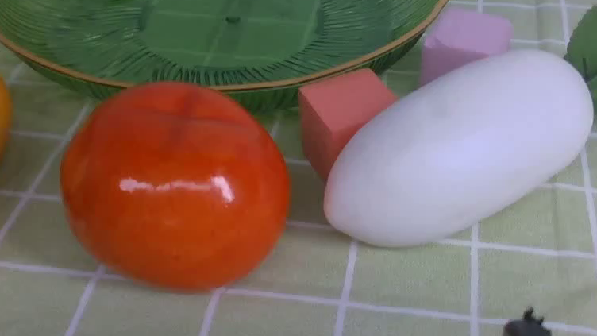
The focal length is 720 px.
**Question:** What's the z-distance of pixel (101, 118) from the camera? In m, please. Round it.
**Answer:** 0.26m

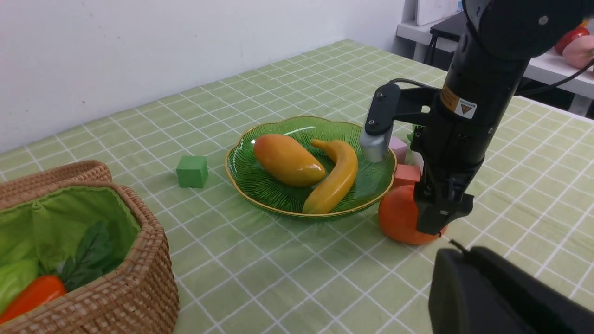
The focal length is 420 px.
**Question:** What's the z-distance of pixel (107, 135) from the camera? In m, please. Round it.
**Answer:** 0.72m

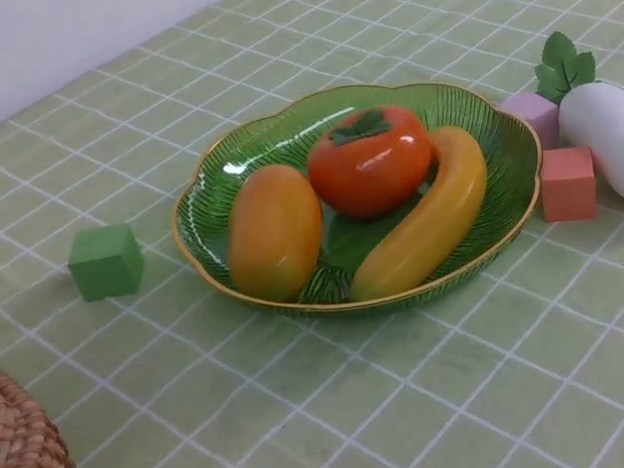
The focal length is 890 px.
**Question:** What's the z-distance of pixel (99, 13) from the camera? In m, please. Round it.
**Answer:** 0.87m

